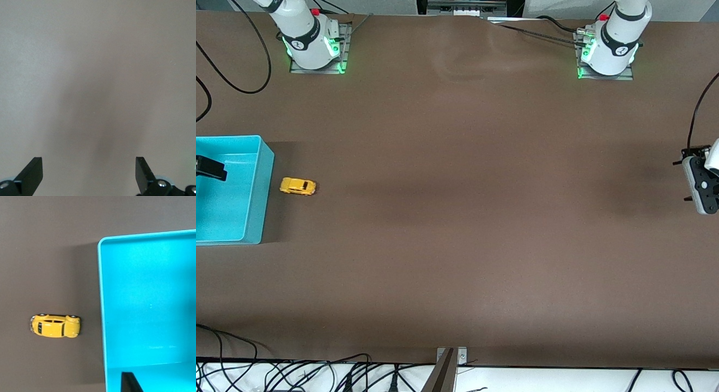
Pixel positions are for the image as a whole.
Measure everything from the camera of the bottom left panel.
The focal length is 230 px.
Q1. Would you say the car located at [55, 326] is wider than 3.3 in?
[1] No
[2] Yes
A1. [1] No

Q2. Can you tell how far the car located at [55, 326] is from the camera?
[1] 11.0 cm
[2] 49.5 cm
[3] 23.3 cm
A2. [2] 49.5 cm

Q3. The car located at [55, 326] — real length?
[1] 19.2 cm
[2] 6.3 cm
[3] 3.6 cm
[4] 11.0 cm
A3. [4] 11.0 cm

